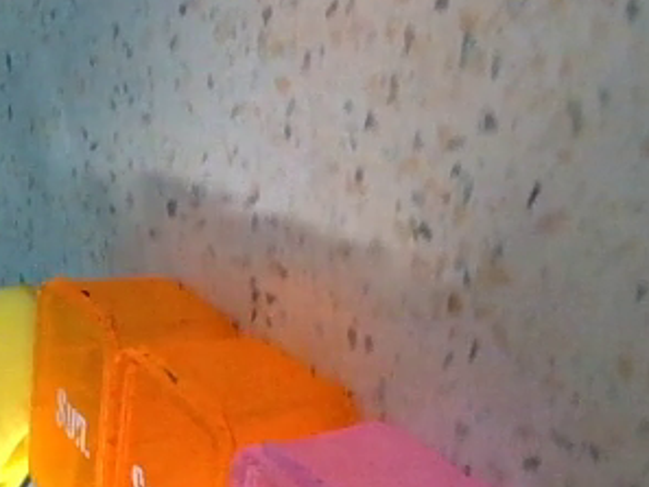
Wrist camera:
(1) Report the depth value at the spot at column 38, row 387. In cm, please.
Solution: roughly 14.2 cm
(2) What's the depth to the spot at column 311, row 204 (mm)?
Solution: roughly 121 mm
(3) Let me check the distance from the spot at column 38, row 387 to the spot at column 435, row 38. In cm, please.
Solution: roughly 8.8 cm
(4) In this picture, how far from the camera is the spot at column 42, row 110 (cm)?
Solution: roughly 19.0 cm
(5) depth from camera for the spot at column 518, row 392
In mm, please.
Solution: roughly 95 mm
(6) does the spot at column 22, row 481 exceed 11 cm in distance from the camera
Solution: yep
